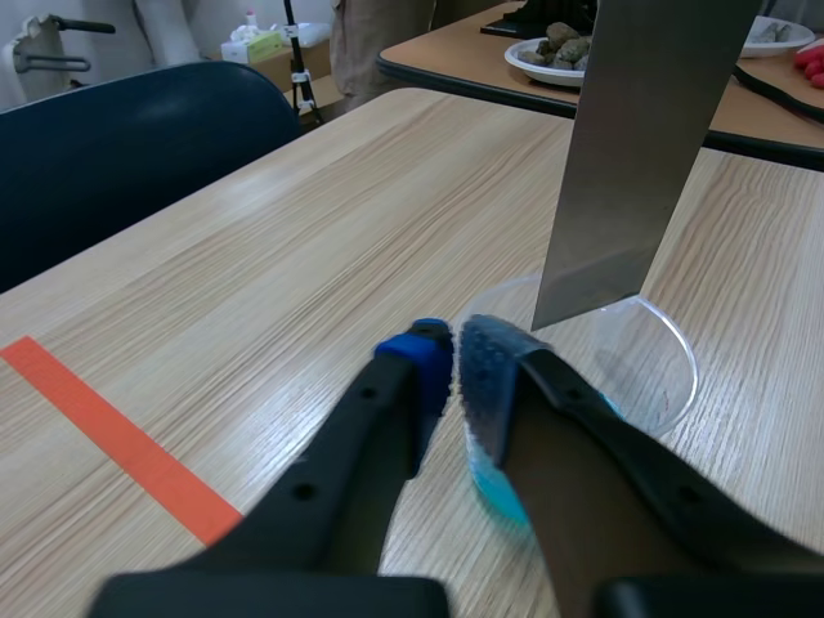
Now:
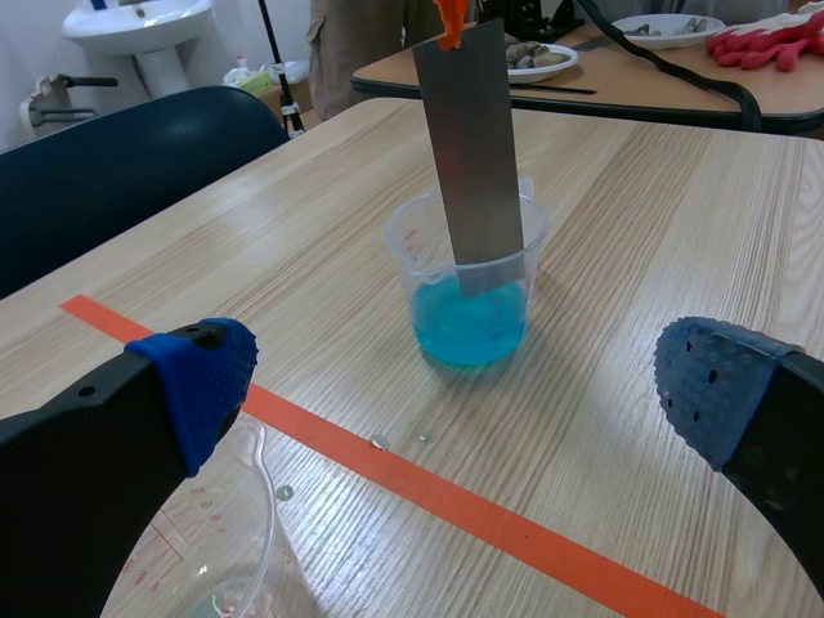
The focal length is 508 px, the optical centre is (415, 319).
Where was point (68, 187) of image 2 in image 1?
[30, 179]
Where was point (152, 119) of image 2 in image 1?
[140, 98]
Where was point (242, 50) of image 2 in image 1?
[252, 5]
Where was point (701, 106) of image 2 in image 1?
[800, 140]
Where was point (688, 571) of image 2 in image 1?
out of view
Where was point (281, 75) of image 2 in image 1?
[293, 38]
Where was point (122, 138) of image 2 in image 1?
[102, 120]
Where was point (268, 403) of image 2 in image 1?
hidden
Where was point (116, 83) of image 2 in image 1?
[113, 29]
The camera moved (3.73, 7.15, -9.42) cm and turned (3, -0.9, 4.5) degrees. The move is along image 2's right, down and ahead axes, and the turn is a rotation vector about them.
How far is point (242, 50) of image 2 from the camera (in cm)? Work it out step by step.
Match in image 1: (252, 5)
Lens distortion: small
With the camera's turn undone = (252, 5) rotated by (-3, 0.9, -4.5) degrees = (243, 55)
Disparity in y = 55 − 50 = 5 px, too small to triangulate
Depth ≈ 215.3 cm
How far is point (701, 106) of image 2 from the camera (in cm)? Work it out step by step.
Match in image 1: (800, 140)
Lens distortion: small
With the camera's turn undone = (800, 140) rotated by (-3, 0.9, -4.5) degrees = (791, 138)
Disparity in x = 791 − 701 = 90 px
Pixels from centre = 791 − 415 = 376 px
Depth = (focal length × move right − pixels from centre × move ahead) / disparity = (508 × 3.73 − 376 × (-9.42)) / 90 = (1894.84 − (-3541.92)) / 90 = 5436.76 / 90 = 60.4 cm
